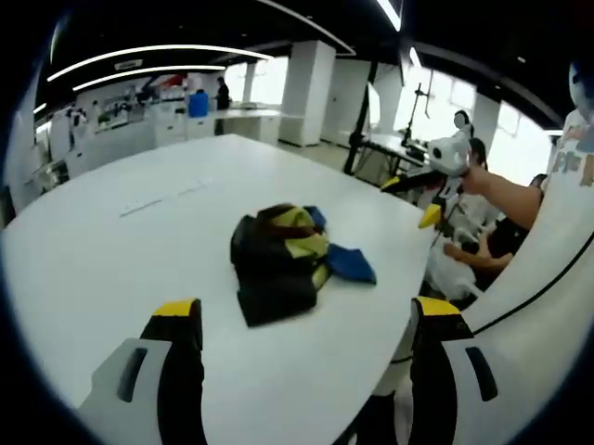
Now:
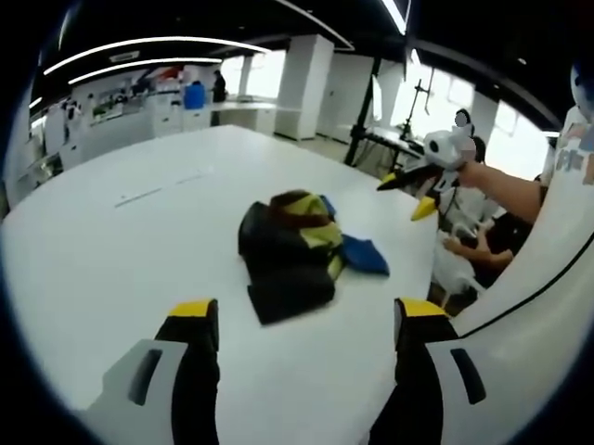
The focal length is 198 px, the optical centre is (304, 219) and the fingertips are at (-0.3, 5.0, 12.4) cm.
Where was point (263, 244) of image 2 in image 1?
[251, 254]
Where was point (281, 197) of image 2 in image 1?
[268, 210]
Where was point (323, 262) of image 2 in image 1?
[307, 272]
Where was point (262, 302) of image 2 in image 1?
[249, 307]
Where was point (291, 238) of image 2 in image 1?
[277, 249]
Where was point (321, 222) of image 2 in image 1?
[305, 233]
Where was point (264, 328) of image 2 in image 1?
[251, 331]
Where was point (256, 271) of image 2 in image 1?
[245, 279]
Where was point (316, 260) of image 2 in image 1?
[300, 270]
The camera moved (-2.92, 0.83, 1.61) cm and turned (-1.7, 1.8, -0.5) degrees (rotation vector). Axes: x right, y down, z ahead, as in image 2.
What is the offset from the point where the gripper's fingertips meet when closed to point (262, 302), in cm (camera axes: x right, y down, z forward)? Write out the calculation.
Same point in image 1: (249, 307)
Lens distortion: too large to triangulate
Depth ≈ 20.9 cm
Right of the camera ≈ -4.9 cm
Down from the camera ≈ 9.6 cm
Offset = (right, down, depth) − fingertips = (-4.9, 9.6, 20.9) − (-0.3, 5.0, 12.4) = (-4.6, 4.6, 8.5) cm
Is that point where the fingertips would close? no
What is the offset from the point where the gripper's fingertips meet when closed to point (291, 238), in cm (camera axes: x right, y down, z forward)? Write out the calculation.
Same point in image 1: (277, 249)
Lens distortion: too large to triangulate
Depth ≈ 24.3 cm
Right of the camera = (x − centre x) × depth ÷ focal length = (291 − 304) × 24.3 ÷ 198 = -1.6 cm
Down from the camera = (y − centre y) × depth ÷ focal length = (238 − 219) × 24.3 ÷ 198 = 2.3 cm
Offset = (right, down, depth) − fingertips = (-1.6, 2.3, 24.3) − (-0.3, 5.0, 12.4) = (-1.3, -2.7, 11.9) cm
Is that point where the fingertips would close? no
